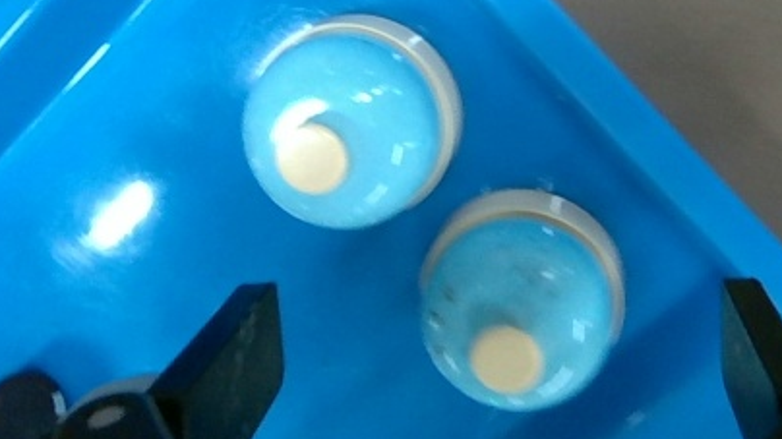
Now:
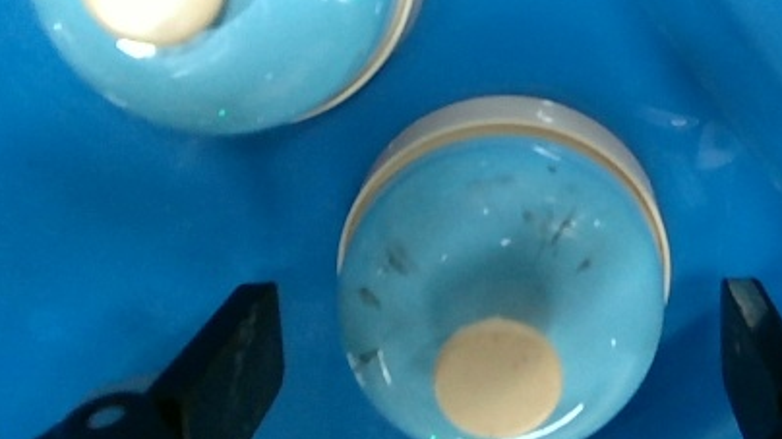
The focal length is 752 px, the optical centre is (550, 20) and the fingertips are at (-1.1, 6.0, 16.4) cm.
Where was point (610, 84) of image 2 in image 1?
[578, 176]
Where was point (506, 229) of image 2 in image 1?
[507, 276]
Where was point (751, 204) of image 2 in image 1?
[674, 246]
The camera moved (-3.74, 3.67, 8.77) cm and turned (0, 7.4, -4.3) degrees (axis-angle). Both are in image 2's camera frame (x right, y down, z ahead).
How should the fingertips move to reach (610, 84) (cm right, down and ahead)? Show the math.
Same point in image 1: (578, 176)
Lens distortion: small
With the camera's turn undone = (578, 176) rotated by (0, -7.4, 4.3) degrees = (469, 175)
Disparity in x = 469 − 610 = -141 px
Pixels from centre = 469 − 550 = -81 px
Depth = (focal length × move right − pixels from centre × move ahead) ÷ disparity = (752 × (-3.74) − (-81) × 8.77) ÷ (-141) = (-2812.48 − (-710.37)) ÷ (-141) = -2102.11 ÷ (-141) = 14.9 cm
Right of the camera = (x − centre x) × depth ÷ focal length = (610 − 550) × 14.9 ÷ 752 = 1.2 cm
Down from the camera = (y − centre y) × depth ÷ focal length = (84 − 20) × 14.9 ÷ 752 = 1.3 cm
From the fingertips = (right, down, depth) − fingertips = (1.2, 1.3, 14.9) − (-1.1, 6.0, 16.4) = (2.3, -4.7, -1.5) cm
Between the fingers? no
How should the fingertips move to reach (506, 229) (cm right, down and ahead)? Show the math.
Same point in image 1: (507, 276)
Lens distortion: small
With the camera's turn undone = (507, 276) rotated by (0, -7.4, 4.3) degrees = (389, 273)
Disparity in x = 389 − 506 = -117 px
Pixels from centre = 389 − 550 = -161 px
Depth = (focal length × move right − pixels from centre × move ahead) ÷ disparity = (752 × (-3.74) − (-161) × 8.77) ÷ (-117) = (-2812.48 − (-1411.97)) ÷ (-117) = -1400.51 ÷ (-117) = 12.0 cm
Right of the camera = (x − centre x) × depth ÷ focal length = (506 − 550) × 12.0 ÷ 752 = -0.7 cm
Down from the camera = (y − centre y) × depth ÷ focal length = (229 − 20) × 12.0 ÷ 752 = 3.3 cm
From the fingertips = (right, down, depth) − fingertips = (-0.7, 3.3, 12.0) − (-1.1, 6.0, 16.4) = (0.4, -2.7, -4.4) cm
Between the fingers? no
